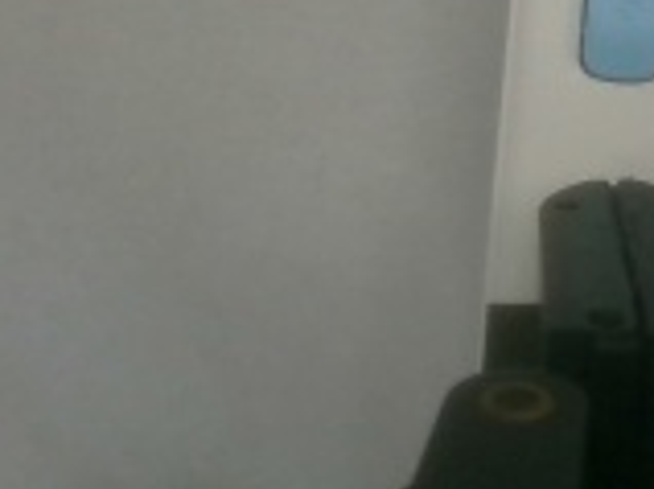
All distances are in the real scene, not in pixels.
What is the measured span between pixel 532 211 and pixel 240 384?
62mm

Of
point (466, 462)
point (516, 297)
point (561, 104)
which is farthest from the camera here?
point (561, 104)

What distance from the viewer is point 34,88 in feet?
0.544

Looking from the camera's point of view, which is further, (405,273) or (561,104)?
(405,273)

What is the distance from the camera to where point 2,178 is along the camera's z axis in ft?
0.545

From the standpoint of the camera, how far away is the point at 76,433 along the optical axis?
159 mm

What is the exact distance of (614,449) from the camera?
0.246ft

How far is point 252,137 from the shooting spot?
154 mm

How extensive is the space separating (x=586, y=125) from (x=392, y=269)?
0.151 ft

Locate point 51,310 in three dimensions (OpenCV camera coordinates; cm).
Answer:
(-4.4, 1.1, 16.2)

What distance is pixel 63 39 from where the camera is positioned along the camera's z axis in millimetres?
165

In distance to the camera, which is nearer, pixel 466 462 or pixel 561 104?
pixel 466 462

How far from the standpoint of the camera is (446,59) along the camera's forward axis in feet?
0.479

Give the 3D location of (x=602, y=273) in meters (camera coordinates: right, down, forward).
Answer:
(0.025, 0.003, 0.078)

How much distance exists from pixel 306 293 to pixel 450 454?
85 millimetres

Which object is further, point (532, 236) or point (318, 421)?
point (318, 421)

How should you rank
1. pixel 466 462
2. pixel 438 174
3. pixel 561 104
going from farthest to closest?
pixel 438 174 > pixel 561 104 > pixel 466 462

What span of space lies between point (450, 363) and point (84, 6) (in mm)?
88

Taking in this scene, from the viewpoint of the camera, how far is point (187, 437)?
15.4 cm

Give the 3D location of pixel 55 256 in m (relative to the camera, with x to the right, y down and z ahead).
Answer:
(-0.043, 0.002, 0.162)

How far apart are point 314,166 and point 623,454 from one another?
87mm

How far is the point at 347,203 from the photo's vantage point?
0.489 feet

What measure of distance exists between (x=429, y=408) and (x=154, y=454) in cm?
4.5
